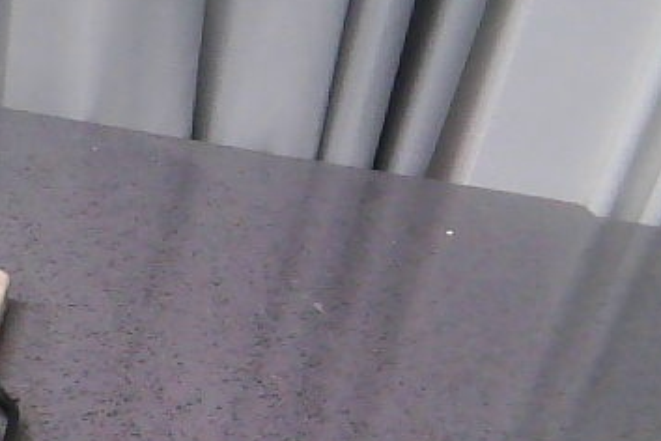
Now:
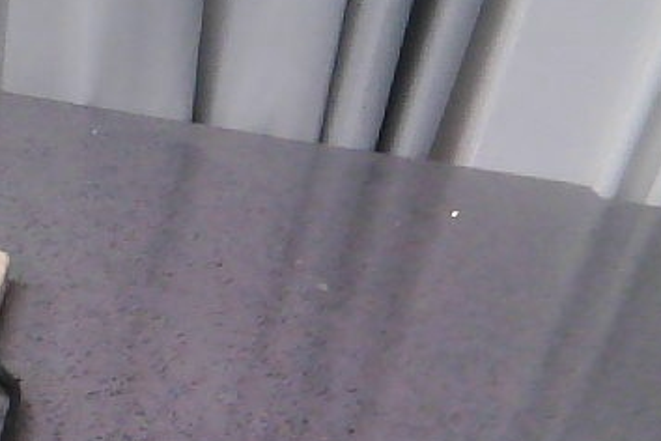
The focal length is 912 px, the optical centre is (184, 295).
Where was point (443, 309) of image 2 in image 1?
[436, 329]
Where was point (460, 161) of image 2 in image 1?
[456, 179]
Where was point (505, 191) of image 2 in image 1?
[500, 210]
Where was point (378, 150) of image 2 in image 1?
[375, 167]
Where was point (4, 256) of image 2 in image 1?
[4, 276]
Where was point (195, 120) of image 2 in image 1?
[194, 137]
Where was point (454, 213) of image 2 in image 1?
[450, 232]
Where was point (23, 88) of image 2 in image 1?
[24, 105]
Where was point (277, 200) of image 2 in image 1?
[274, 218]
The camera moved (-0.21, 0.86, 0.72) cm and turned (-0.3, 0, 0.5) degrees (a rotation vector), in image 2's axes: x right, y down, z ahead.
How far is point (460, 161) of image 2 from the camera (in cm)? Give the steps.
Match in image 1: (456, 179)
Lens distortion: small
With the camera's turn undone = (456, 179) rotated by (0.3, 0, -0.5) degrees = (455, 172)
Parallax in y = 172 - 161 = 11 px
Pixels from centre = 172 - 295 = -123 px
Depth = (focal length * move down - pixels from centre * move ahead) / parallax = (912 * 0.86 - (-123) * 0.72) / 11 = (784.32 - (-88.56)) / 11 = 872.88 / 11 = 79.4 cm
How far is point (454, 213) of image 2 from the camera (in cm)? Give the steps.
Match in image 1: (450, 232)
Lens distortion: small
With the camera's turn undone = (450, 232) rotated by (0.3, 0, -0.5) degrees = (450, 225)
Parallax in y = 225 - 213 = 12 px
Pixels from centre = 225 - 295 = -70 px
Depth = (focal length * move down - pixels from centre * move ahead) / parallax = (912 * 0.86 - (-70) * 0.72) / 12 = (784.32 - (-50.4)) / 12 = 834.72 / 12 = 69.6 cm
